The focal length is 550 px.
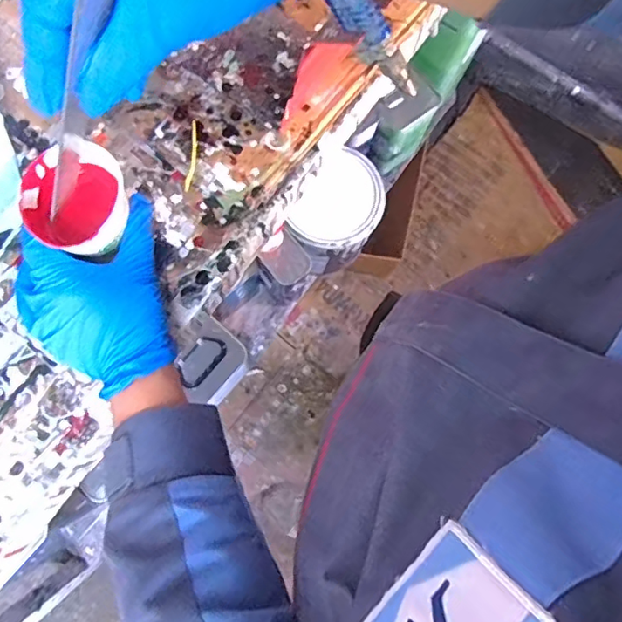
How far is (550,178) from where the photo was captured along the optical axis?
142.1cm

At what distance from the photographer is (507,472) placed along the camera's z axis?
23.8 centimetres

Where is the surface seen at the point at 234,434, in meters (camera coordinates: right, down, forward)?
(-0.178, 0.281, 1.283)

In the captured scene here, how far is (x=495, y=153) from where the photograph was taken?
1.434 m

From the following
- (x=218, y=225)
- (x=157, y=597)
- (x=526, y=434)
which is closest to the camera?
(x=526, y=434)

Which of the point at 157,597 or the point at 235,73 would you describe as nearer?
the point at 157,597

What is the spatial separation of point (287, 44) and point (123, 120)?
162mm

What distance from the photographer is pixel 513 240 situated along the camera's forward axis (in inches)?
55.24

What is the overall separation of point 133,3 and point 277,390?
113.9 centimetres

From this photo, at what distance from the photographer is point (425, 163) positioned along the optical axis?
1.429 m

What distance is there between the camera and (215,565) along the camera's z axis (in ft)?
1.046

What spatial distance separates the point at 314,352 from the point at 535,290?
1.058 m

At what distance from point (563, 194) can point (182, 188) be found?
4.070 feet

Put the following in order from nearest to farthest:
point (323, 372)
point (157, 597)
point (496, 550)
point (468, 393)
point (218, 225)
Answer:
point (496, 550) < point (468, 393) < point (157, 597) < point (218, 225) < point (323, 372)

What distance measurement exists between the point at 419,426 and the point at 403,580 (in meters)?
0.068

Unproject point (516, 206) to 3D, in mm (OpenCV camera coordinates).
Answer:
(516, -268, 1415)

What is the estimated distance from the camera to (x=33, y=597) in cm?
75.0

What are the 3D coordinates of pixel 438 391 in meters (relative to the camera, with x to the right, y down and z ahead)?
(0.061, 0.038, 0.275)

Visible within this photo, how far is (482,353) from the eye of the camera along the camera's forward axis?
27.5cm

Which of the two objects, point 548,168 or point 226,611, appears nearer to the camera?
point 226,611

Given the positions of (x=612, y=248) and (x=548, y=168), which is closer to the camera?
(x=612, y=248)

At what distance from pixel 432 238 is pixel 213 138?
3.353ft

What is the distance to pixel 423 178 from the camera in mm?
1426
